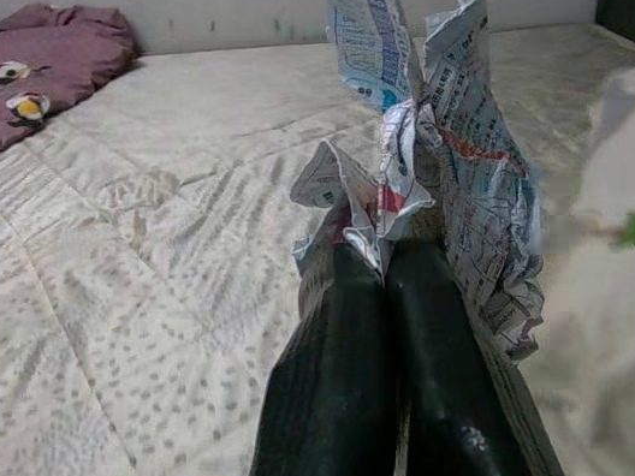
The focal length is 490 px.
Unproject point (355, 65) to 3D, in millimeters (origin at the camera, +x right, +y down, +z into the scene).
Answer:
(9, -42, 118)

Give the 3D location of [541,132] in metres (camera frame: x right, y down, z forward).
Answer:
(0.338, -0.158, 0.718)

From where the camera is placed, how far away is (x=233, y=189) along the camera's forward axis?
661 mm

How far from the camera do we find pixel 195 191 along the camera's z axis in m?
0.67

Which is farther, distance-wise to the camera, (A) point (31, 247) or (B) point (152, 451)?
(A) point (31, 247)

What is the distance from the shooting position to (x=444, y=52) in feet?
0.38

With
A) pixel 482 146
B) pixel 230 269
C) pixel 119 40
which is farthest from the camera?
pixel 119 40

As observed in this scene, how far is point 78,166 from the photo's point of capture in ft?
2.57

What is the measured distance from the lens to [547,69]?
0.93 metres

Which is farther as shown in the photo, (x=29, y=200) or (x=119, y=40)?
(x=119, y=40)

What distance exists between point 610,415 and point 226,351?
27.9 centimetres

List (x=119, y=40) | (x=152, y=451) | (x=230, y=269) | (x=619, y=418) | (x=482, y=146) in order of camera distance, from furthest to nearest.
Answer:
1. (x=119, y=40)
2. (x=230, y=269)
3. (x=152, y=451)
4. (x=619, y=418)
5. (x=482, y=146)

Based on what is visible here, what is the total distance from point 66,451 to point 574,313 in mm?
347

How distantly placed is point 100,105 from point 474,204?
1083mm

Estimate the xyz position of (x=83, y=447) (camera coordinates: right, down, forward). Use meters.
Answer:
(-0.164, 0.147, 0.352)

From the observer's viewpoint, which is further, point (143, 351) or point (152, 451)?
point (143, 351)

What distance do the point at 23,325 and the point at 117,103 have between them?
690 millimetres

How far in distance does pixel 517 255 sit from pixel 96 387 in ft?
1.22

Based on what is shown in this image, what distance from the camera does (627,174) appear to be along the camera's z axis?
0.34 metres

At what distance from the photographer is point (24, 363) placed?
43.0 centimetres

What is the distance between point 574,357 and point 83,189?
0.67 metres

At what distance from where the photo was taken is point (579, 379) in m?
0.27

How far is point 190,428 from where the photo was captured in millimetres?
352
